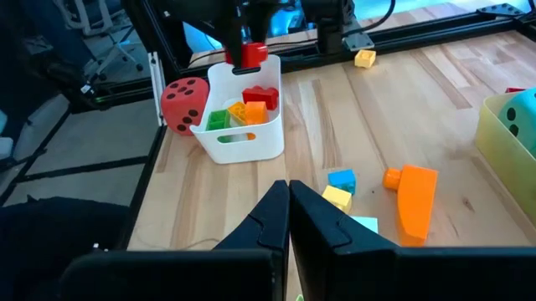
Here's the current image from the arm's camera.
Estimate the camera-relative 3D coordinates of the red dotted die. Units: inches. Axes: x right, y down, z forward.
(-5.3, -3.1, 18.2)
